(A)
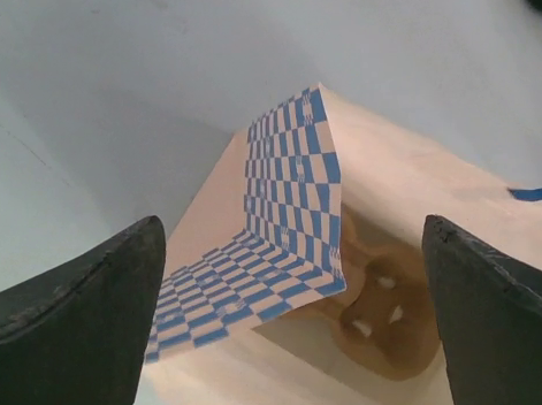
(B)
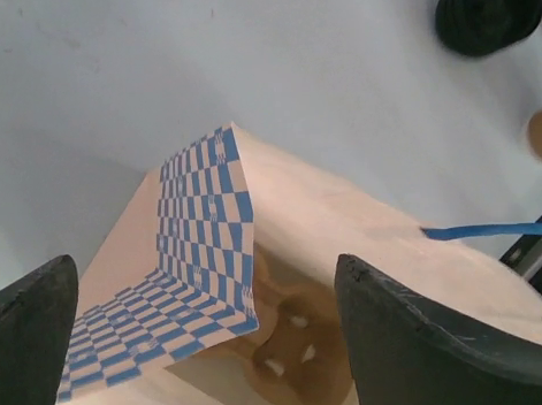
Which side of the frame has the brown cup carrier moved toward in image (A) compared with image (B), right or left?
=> Right
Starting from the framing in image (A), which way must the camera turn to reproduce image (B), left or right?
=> Right
